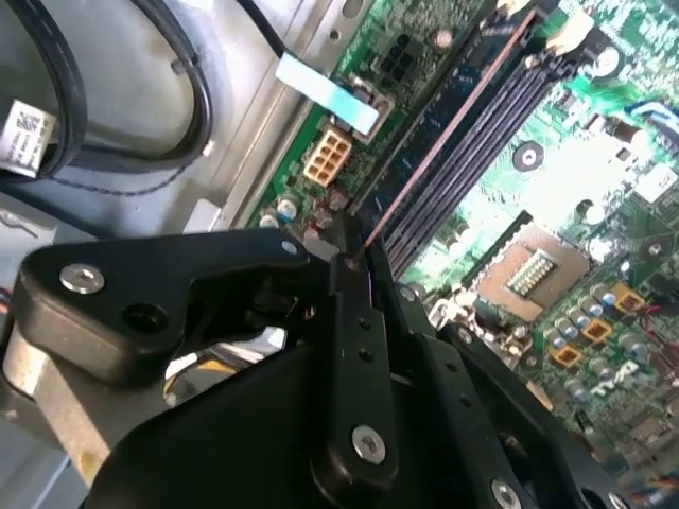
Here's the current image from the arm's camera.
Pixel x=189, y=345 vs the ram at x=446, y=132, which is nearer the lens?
pixel x=189, y=345
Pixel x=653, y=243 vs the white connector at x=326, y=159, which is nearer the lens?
white connector at x=326, y=159
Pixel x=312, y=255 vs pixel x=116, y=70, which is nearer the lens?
pixel x=312, y=255
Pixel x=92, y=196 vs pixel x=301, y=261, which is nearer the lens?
pixel x=301, y=261
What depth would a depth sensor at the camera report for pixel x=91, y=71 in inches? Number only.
6.3
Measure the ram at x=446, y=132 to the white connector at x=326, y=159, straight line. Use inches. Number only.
1.7
